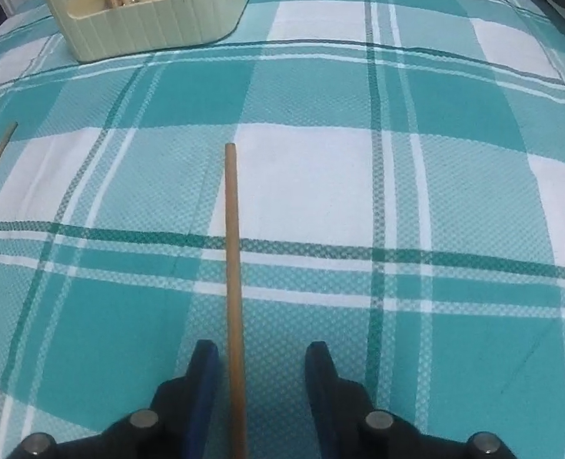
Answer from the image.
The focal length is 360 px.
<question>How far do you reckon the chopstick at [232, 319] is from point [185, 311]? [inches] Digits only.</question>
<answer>0.8</answer>
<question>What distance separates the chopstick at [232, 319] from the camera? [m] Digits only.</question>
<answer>0.145</answer>
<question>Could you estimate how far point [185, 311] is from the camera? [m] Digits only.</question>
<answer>0.148</answer>
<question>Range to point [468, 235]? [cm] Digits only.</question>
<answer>15.7</answer>
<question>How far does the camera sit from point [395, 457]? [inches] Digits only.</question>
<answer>2.5</answer>
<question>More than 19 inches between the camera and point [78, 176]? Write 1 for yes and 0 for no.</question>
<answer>0</answer>
